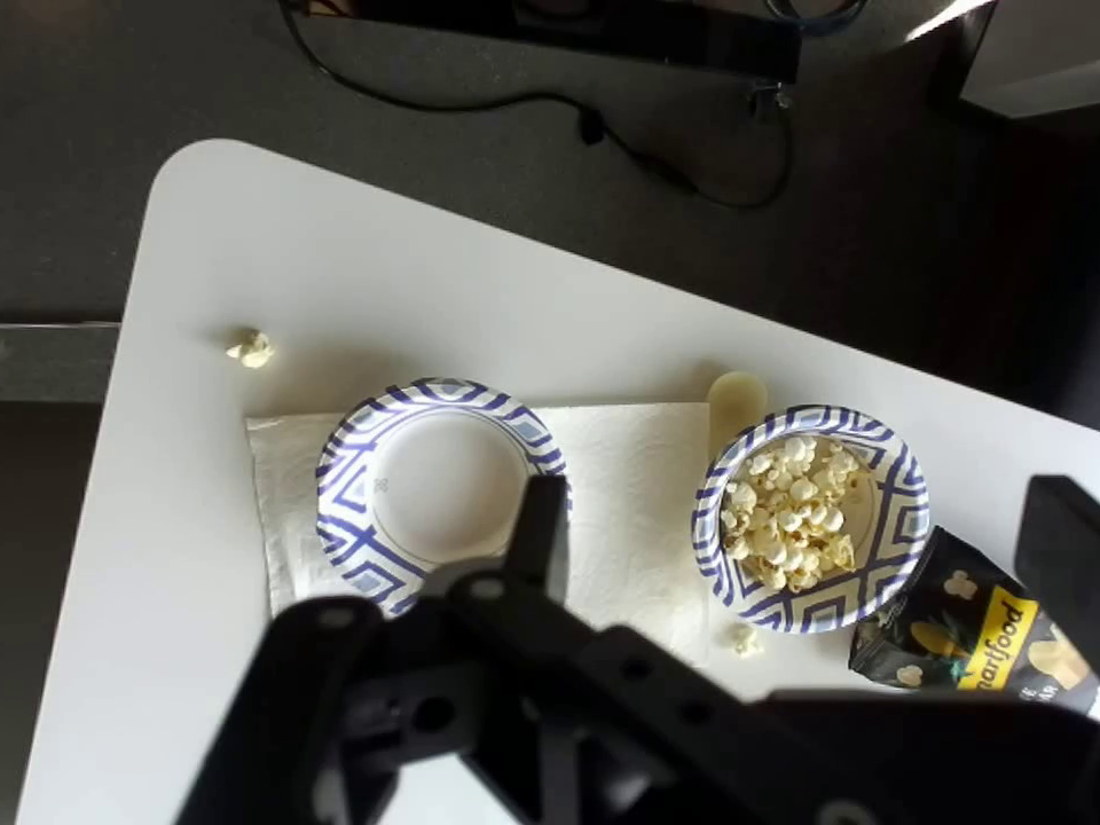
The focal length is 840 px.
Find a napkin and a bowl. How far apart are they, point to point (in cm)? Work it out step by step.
Napkin: pixel (630, 445), depth ~ 52.8 cm
Bowl: pixel (885, 508), depth ~ 53.9 cm
Gap across the image ~ 16.8 cm
Depth gap = 53.9 - 52.8 = 1.1 cm
Distance = sqrt(gap across the image**2 + depth gap**2) = sqrt(16.8**2 + 1.1**2) = 16.8 cm
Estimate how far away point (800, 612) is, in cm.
54.1
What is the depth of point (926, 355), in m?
1.359
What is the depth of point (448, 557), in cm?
53.4
